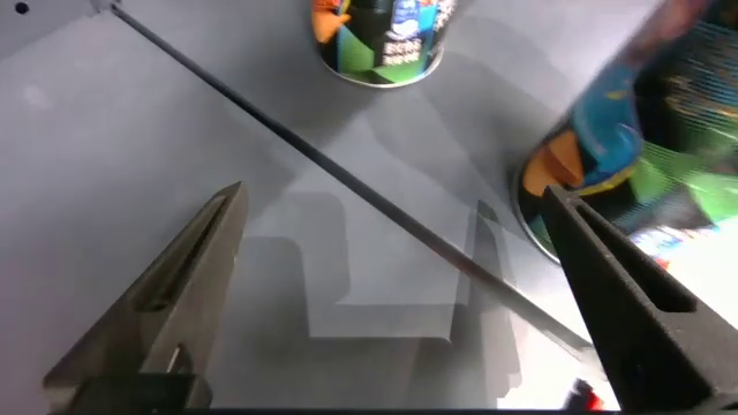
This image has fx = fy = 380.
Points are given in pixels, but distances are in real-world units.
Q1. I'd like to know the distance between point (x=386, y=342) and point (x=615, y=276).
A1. Around 0.075 meters.

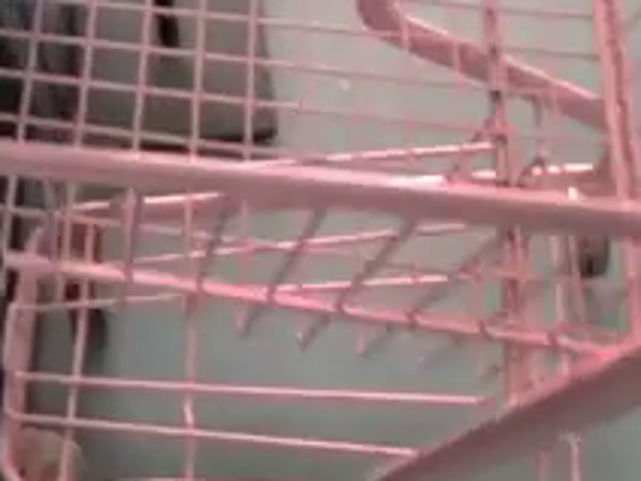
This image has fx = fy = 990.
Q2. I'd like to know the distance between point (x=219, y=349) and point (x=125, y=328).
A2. Around 0.099 meters.

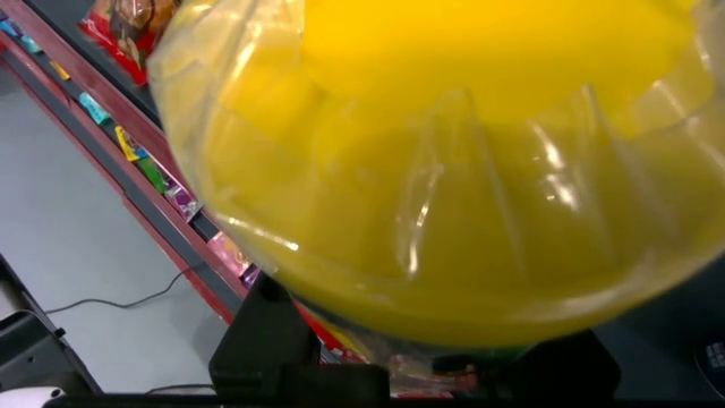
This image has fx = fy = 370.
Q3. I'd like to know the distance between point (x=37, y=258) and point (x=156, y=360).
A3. Around 0.581 meters.

